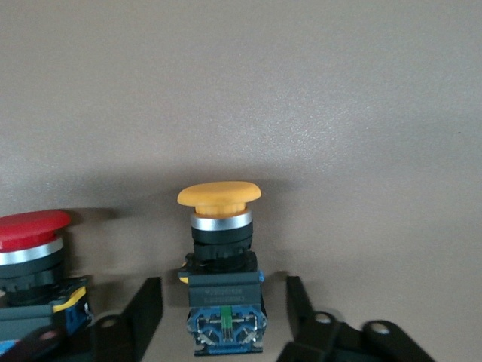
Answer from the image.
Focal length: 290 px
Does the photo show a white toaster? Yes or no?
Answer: No.
Locate a yellow button and estimate the distance from the camera (cm).
Answer: (218, 260), 13.6 cm
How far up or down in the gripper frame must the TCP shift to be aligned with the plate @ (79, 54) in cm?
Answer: The camera can't see the plate from here.
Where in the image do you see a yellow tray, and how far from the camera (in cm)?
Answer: I can't see the yellow tray here.
